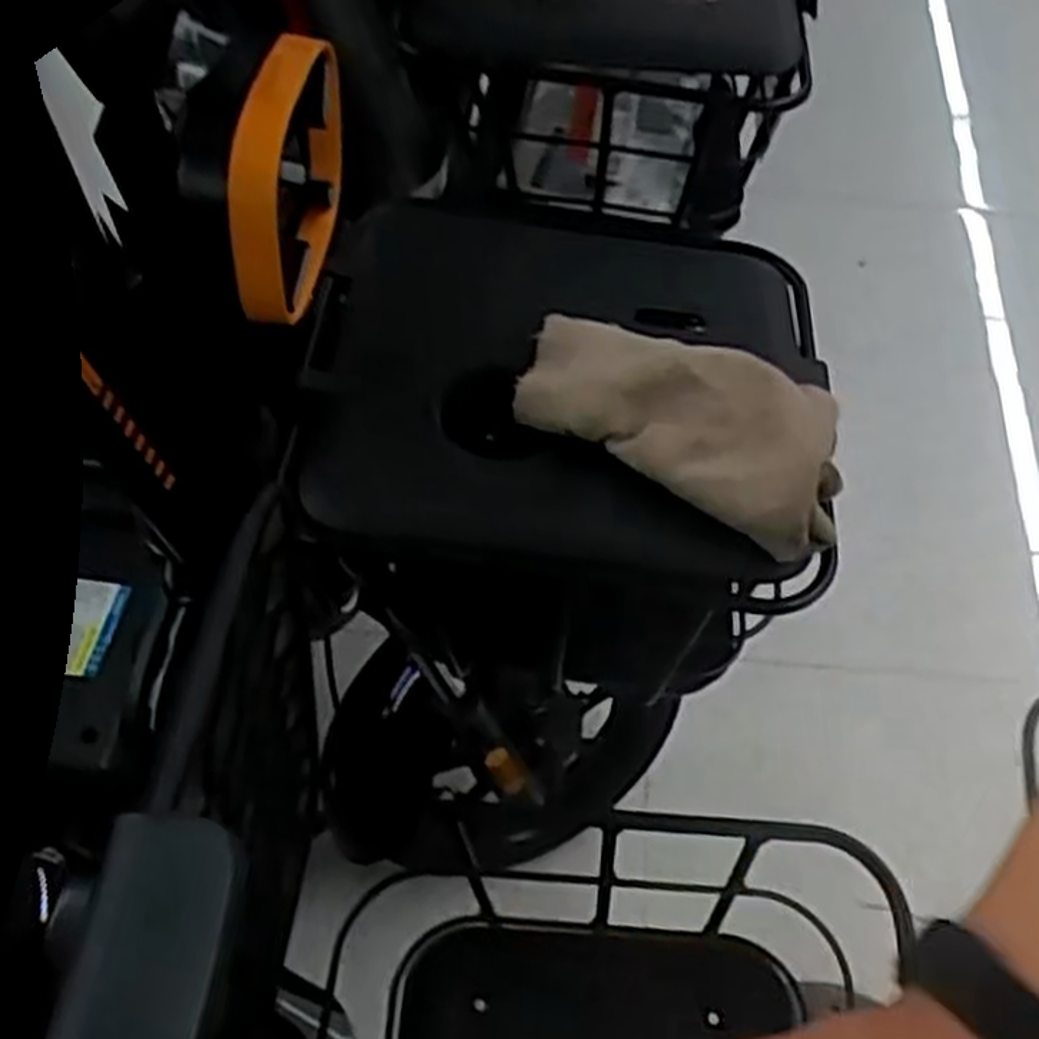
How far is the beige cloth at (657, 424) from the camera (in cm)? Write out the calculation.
Opposite edges: (537, 333), (836, 494)
Physical size ≈ 19.5 cm
Apparent size = √((836 − 537)² + (494 − 333)²) = 340 px
Focal length ≈ 1100 px
Depth = focal length × physical size ÷ apparent size = 1100 × 19.5 ÷ 340 = 63.1 cm
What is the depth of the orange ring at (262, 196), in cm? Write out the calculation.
Opposite edges: (286, 32), (286, 325)
Physical size ≈ 15.3 cm
Apparent size = 325 − 32 = 293 px
Depth = focal length × physical size ÷ apparent size = 1100 × 15.3 ÷ 293 = 57.4 cm
